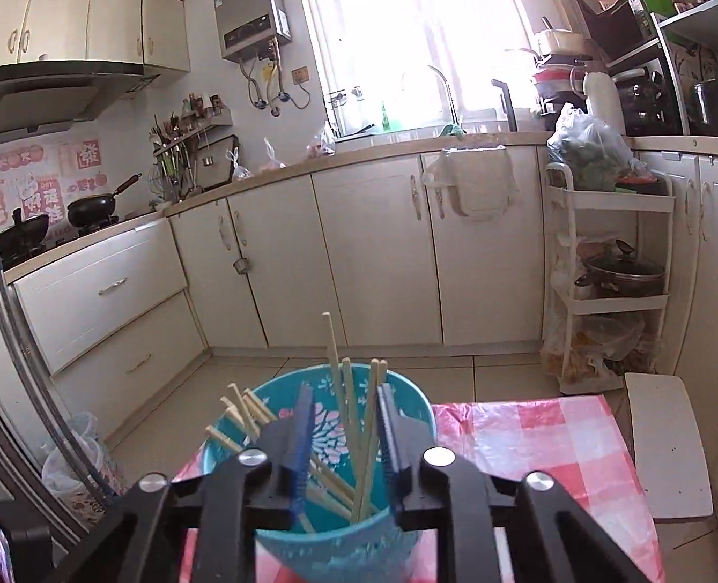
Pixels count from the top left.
depth of the spot at pixel x=453, y=270
A) 1.05 m
B) 0.67 m
C) 0.42 m
A

Nearer to camera: the spot at pixel x=495, y=196, or the spot at pixel x=239, y=90?
A) the spot at pixel x=495, y=196
B) the spot at pixel x=239, y=90
A

The spot at pixel x=125, y=140 — depth?
A) 5.36 m
B) 2.84 m
C) 1.50 m
D) 10.15 m
C

Please tell me the depth of the spot at pixel x=601, y=199 as seen from the camera.
A) 0.62 m
B) 0.29 m
A

From this vantage point, how far off is the spot at pixel x=346, y=188?
A) 1.06 m
B) 2.10 m
C) 1.49 m
A

What's the distance between the spot at pixel x=495, y=196 and the spot at pixel x=346, y=188?
A) 0.15 m
B) 0.48 m
C) 0.26 m
D) 0.08 m
B

How far away does the spot at pixel x=163, y=302 sit from the point where this was shot?
A) 0.75 m
B) 2.11 m
C) 1.26 m
D) 0.45 m
C

